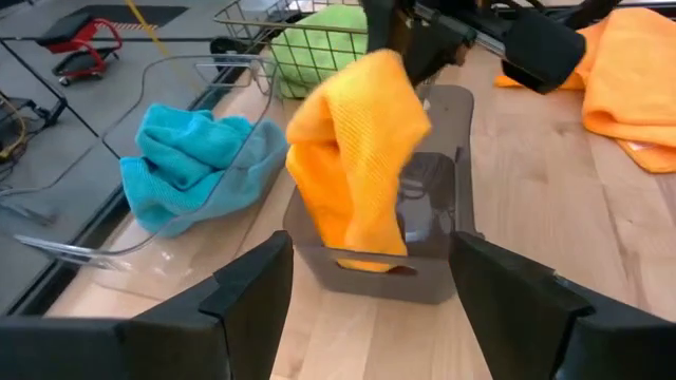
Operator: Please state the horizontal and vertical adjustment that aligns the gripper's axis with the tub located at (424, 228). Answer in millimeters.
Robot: Right 68 millimeters and down 86 millimeters.
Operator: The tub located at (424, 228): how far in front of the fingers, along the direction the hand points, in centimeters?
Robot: Approx. 20 centimeters.
